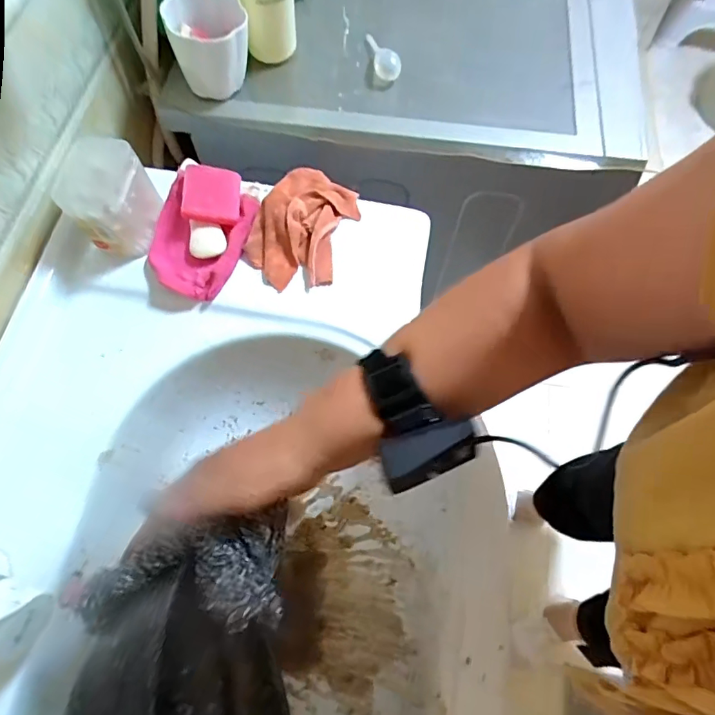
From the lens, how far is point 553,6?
74.3 centimetres

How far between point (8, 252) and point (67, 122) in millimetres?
163

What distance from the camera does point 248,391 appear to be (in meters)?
0.546

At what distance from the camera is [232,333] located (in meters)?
0.496

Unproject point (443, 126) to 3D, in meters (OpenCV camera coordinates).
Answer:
(0.102, -0.275, 0.580)

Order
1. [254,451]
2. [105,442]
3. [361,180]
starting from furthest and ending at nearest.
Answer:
1. [361,180]
2. [105,442]
3. [254,451]

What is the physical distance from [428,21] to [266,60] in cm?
33.5

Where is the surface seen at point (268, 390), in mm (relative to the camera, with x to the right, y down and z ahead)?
(-100, 37, 547)

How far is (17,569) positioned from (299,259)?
1.252 feet

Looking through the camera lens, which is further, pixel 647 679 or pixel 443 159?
pixel 443 159

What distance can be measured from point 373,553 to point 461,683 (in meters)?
0.149

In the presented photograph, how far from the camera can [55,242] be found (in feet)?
1.647

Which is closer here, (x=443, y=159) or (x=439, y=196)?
(x=443, y=159)

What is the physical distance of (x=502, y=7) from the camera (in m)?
0.746

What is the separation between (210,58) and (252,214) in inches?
7.60

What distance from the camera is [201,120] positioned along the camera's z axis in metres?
0.599

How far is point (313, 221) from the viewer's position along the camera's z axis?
52.3cm

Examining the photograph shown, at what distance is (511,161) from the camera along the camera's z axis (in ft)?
1.863

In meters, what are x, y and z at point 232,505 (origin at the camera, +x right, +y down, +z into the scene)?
(-0.082, 0.097, 0.319)

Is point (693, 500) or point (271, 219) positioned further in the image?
point (271, 219)

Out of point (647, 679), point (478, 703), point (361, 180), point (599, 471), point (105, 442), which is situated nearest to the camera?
point (647, 679)

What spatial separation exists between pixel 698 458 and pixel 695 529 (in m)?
0.032

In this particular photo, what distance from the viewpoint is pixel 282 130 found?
1.942 feet
